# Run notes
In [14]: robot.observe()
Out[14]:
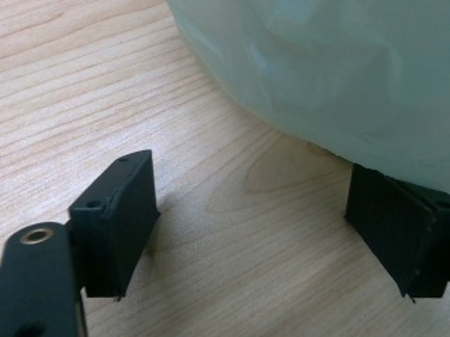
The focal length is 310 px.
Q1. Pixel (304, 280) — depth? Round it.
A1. 10 centimetres

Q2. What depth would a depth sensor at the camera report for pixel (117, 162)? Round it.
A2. 9 centimetres

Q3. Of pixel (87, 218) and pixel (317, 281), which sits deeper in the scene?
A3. pixel (317, 281)

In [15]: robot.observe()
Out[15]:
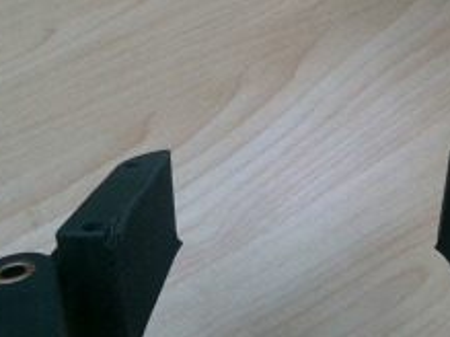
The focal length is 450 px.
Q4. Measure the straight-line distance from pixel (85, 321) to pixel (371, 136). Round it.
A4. 16 centimetres

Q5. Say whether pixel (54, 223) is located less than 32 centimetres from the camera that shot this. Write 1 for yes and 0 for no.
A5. 1

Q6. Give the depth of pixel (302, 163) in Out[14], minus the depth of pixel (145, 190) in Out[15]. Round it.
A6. 3 centimetres

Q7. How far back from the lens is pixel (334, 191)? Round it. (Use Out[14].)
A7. 11 centimetres

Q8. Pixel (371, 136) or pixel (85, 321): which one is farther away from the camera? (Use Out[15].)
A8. pixel (371, 136)

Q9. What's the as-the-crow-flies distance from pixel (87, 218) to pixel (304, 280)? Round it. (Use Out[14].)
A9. 7 centimetres

